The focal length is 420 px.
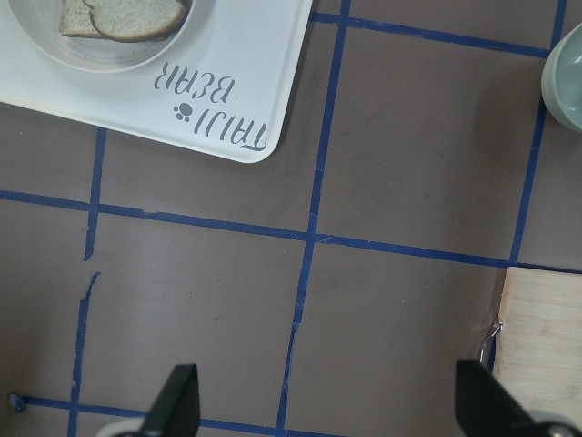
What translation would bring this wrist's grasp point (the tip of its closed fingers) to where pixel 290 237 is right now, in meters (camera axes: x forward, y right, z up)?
(0.320, -0.014, 0.036)

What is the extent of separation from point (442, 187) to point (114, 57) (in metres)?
0.387

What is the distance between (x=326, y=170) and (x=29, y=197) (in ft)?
1.086

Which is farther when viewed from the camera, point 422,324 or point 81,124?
point 422,324

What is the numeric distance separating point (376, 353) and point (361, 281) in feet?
0.290

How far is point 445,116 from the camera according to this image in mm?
469

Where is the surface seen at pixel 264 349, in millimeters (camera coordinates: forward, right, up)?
(494, -34, -152)

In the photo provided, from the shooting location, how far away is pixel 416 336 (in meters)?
0.496

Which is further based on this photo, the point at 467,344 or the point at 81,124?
the point at 467,344

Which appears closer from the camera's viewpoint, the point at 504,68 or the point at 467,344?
the point at 504,68

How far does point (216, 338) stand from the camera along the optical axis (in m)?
0.491

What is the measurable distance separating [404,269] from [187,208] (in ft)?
0.840

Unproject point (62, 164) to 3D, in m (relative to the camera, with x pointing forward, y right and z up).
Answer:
(0.465, -0.254, 0.060)

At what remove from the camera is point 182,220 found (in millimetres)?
475

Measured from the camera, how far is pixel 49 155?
464 mm

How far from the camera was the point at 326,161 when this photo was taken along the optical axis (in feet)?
1.548

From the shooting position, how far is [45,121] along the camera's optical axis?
46.1 cm

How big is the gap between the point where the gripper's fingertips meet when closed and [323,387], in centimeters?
37.0

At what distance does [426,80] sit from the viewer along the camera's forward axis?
0.464 m

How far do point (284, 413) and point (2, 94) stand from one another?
1.569 feet

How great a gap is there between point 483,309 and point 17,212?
0.541m

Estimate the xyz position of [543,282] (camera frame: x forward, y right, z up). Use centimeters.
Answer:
(47.9, 28.4, -7.3)

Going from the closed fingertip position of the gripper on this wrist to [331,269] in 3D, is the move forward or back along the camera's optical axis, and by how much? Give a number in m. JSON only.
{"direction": "forward", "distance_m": 0.325}

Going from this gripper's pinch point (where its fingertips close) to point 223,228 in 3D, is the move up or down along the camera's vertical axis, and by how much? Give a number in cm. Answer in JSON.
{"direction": "up", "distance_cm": 4.6}

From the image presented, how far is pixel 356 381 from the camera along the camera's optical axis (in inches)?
19.72
